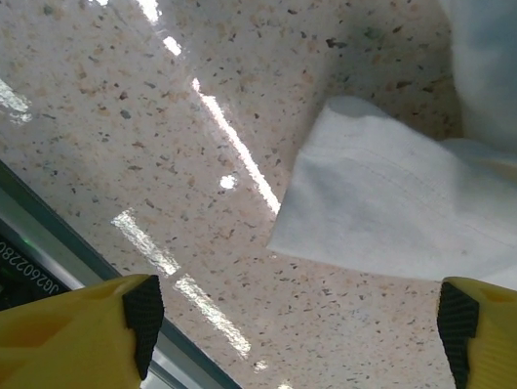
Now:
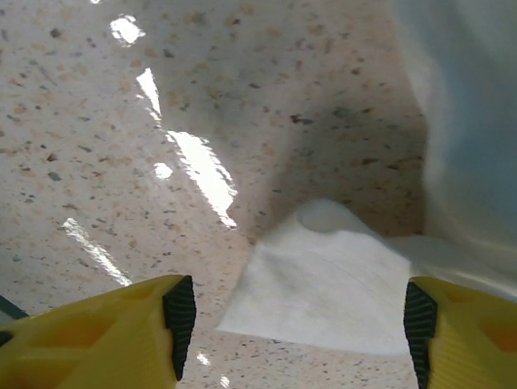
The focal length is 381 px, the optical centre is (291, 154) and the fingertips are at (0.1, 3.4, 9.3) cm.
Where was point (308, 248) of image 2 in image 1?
[342, 147]
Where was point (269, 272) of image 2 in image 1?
[311, 183]
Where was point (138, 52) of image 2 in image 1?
out of view
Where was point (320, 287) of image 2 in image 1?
[360, 197]
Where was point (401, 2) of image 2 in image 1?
out of view
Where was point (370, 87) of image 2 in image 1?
[398, 5]
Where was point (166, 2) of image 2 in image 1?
out of view
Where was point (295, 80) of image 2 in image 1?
[327, 3]
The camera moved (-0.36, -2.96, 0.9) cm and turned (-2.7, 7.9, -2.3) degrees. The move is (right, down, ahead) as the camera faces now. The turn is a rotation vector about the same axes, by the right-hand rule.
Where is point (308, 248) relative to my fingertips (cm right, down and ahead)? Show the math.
Match in image 1: (342, 147)
Lens distortion: small
Corrected for the turn = (342, 147) rotated by (2.7, -7.9, 2.3) degrees = (290, 130)
Disparity in y = 130 - 248 = -118 px
Pixels from centre = 130 - 154 = -24 px
Depth = (focal length * move down - pixels from centre * move ahead) / disparity = (381 * (-2.96) - (-24) * 0.9) / (-118) = (-1127.76 - (-21.6)) / (-118) = -1106.16 / (-118) = 9.4 cm
Right of the camera = (x - centre x) * depth / focal length = (308 - 291) * 9.4 / 381 = 0.4 cm
Down from the camera = (y - centre y) * depth / focal length = (248 - 154) * 9.4 / 381 = 2.3 cm
Offset = (right, down, depth) - fingertips = (0.4, 2.3, 9.4) - (0.1, 3.4, 9.3) = (0.3, -1.1, 0.1) cm
If I closed now, would that point be between the fingertips? maybe
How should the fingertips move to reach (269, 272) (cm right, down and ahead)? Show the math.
Match in image 1: (311, 183)
Lens distortion: small
Corrected for the turn = (311, 183) rotated by (2.7, -7.9, 2.3) degrees = (258, 165)
Disparity in y = 165 - 272 = -107 px
Pixels from centre = 165 - 154 = 11 px
Depth = (focal length * move down - pixels from centre * move ahead) / disparity = (381 * (-2.96) - 11 * 0.9) / (-107) = (-1127.76 - 9.9) / (-107) = -1137.66 / (-107) = 10.6 cm
Right of the camera = (x - centre x) * depth / focal length = (269 - 291) * 10.6 / 381 = -0.6 cm
Down from the camera = (y - centre y) * depth / focal length = (272 - 154) * 10.6 / 381 = 3.3 cm
Offset = (right, down, depth) - fingertips = (-0.6, 3.3, 10.6) - (0.1, 3.4, 9.3) = (-0.7, -0.1, 1.3) cm
If I closed now, would that point be between the fingertips? maybe
